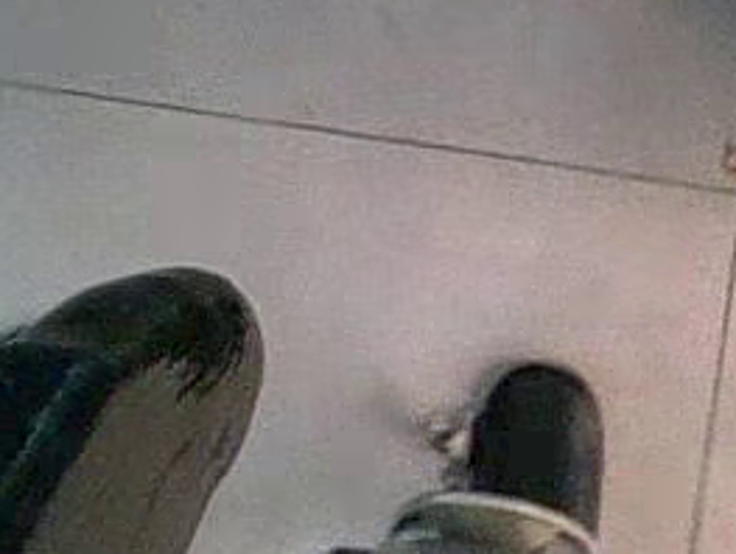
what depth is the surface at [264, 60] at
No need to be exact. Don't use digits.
Sixty-five centimetres.
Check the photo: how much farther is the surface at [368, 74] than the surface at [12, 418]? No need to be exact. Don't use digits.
Fifty-seven centimetres.
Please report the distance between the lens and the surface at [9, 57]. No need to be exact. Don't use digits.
Sixty-eight centimetres.
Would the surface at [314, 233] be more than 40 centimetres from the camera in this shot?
Yes.
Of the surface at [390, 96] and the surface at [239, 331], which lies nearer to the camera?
The surface at [239, 331].
